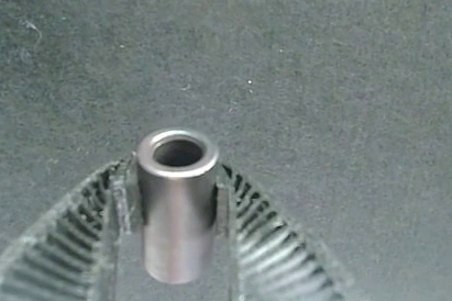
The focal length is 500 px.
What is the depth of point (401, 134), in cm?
24.5
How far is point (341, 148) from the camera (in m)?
0.235
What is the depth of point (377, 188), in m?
0.243
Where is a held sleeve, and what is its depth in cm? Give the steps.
Pixel: (177, 218)
Opposite edges: (142, 207), (216, 207)
Size in the image = 216 − 142 = 74 px
Real size ≈ 1.8 cm
Depth = focal length × real size ÷ size in the image = 500 × 1.8 ÷ 74 = 12.2 cm
